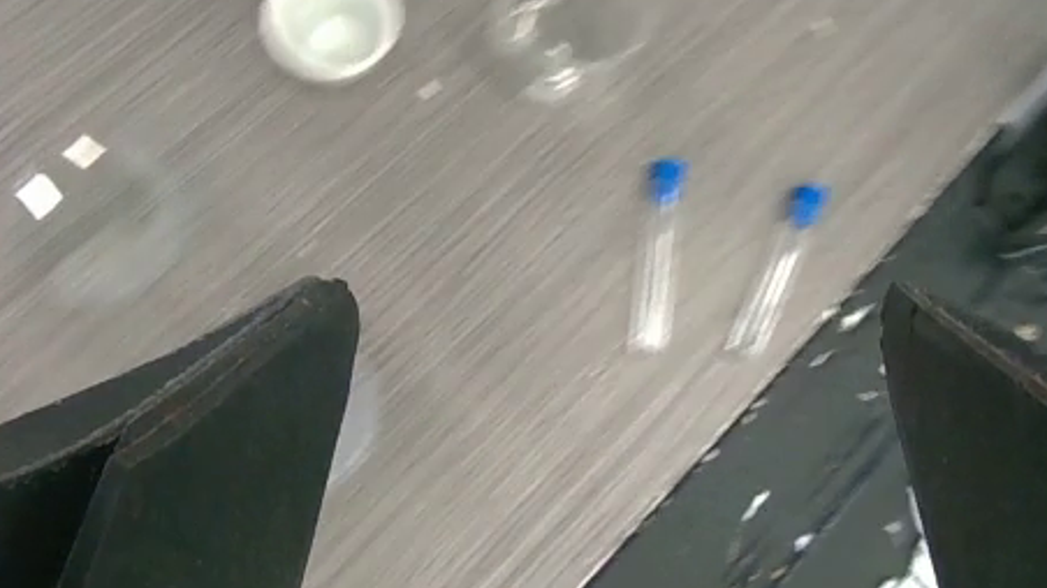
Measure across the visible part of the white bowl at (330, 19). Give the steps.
True size ≈ 5.0 cm
Edges: (260, 21), (401, 21)
Size in pixels = 401 - 260 = 141 px
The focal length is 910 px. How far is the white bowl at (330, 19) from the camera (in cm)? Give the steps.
Distance from the camera = focal length · true size / size in pixels = 910 · 5.0 / 141 = 32.3 cm
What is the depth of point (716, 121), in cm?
41.0
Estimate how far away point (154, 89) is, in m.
0.346
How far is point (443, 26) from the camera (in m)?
0.382
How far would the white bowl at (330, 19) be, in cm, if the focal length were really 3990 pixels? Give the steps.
Distance from the camera = focal length · true size / size in pixels = 3990 · 5.0 / 141 = 141.5 cm
